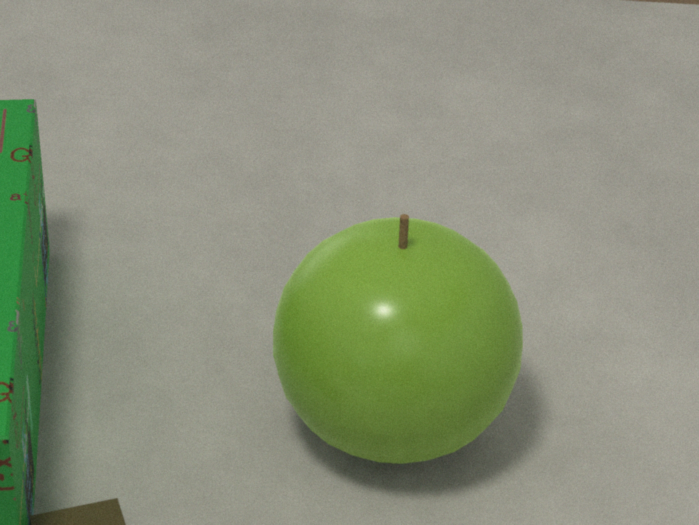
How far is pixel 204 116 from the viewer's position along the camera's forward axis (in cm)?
66.6

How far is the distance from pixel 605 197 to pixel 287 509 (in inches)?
7.63

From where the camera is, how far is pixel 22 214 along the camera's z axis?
50.7cm

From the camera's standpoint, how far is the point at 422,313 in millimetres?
474

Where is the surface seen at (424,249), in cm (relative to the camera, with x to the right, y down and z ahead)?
(2.1, -0.4, 48.8)

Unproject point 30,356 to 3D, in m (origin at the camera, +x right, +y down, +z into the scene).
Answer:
(-0.091, 0.027, 0.504)

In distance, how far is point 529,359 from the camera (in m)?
0.555

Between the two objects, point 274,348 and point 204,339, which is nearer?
point 274,348

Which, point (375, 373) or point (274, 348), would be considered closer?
point (375, 373)

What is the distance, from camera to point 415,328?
473 millimetres

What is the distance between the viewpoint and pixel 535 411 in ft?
1.755

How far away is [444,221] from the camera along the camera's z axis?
0.615 meters

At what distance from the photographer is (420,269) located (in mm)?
482

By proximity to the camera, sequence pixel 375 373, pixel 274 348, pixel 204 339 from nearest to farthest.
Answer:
1. pixel 375 373
2. pixel 274 348
3. pixel 204 339

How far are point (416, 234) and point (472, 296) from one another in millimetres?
26

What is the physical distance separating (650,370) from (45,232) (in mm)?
200

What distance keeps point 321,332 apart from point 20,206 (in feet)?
0.325

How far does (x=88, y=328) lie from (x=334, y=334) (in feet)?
0.379

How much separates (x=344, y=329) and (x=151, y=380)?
91 millimetres

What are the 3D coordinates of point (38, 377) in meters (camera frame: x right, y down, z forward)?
(-0.093, 0.034, 0.529)

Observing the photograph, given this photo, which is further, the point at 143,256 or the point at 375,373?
the point at 143,256

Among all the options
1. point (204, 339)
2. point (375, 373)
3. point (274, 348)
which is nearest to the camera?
point (375, 373)

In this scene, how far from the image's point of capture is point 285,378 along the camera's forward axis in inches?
19.54
